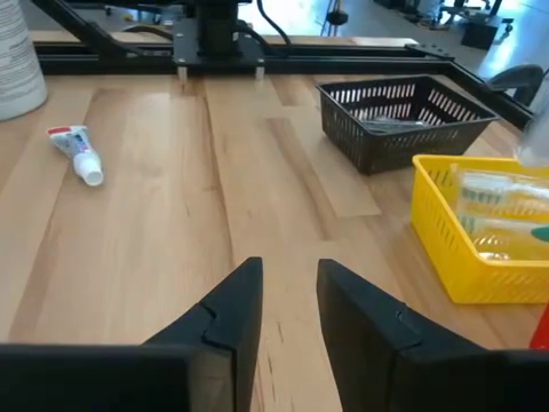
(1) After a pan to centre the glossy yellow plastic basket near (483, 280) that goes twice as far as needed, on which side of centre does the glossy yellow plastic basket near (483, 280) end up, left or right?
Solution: left
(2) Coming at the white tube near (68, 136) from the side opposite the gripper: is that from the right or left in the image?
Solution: left
